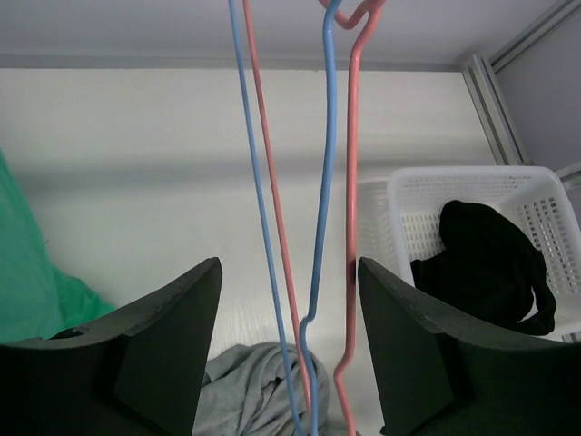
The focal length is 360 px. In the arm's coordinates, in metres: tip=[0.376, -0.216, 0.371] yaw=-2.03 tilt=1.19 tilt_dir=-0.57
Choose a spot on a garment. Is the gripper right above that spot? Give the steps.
Garment: at (242, 395)
Where the gripper would land: (219, 308)
Gap right in the picture ≈ 0.031 m
Gap up in the picture ≈ -0.106 m
Picture right, in the arm's axes = (cos(yaw), sin(yaw)) = (cos(-2.03), sin(-2.03)) = (-0.443, -0.896)
Picture up, in the arm's axes = (-sin(yaw), cos(yaw)) = (0.896, -0.443)
Move = gap right · picture right + gap up · picture up = 0.031 · (-0.443, -0.896) + (-0.106) · (0.896, -0.443) = (-0.109, 0.019) m
Goal = tip + move = (0.376, -0.216) + (-0.109, 0.019) = (0.267, -0.197) m
Distance to move = √((-0.109)² + 0.019²) = 0.111 m
Lined up (within 0.02 m)? 0.111 ≥ 0.02, so no
